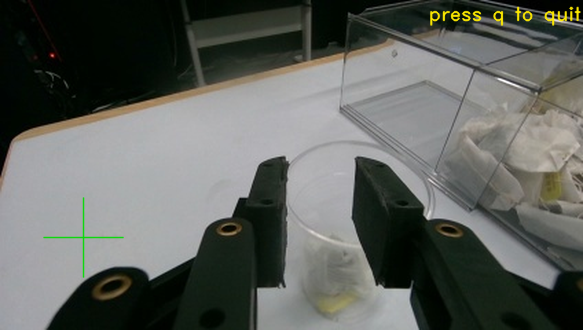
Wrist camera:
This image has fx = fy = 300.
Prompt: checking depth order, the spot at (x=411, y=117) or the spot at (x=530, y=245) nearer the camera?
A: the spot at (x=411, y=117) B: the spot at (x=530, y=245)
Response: B

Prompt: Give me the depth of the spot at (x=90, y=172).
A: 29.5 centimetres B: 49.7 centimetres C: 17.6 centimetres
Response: A

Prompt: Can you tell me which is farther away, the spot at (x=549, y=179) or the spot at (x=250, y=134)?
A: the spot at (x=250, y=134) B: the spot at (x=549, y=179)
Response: A

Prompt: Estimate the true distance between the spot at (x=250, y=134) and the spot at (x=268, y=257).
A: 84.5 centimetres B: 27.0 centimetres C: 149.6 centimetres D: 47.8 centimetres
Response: B

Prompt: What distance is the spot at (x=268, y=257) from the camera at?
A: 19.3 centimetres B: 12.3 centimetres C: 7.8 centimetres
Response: C

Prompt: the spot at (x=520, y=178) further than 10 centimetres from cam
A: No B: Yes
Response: B

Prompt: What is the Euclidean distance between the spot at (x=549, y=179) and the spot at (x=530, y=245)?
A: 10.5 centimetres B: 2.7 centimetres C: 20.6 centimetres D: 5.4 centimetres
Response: D

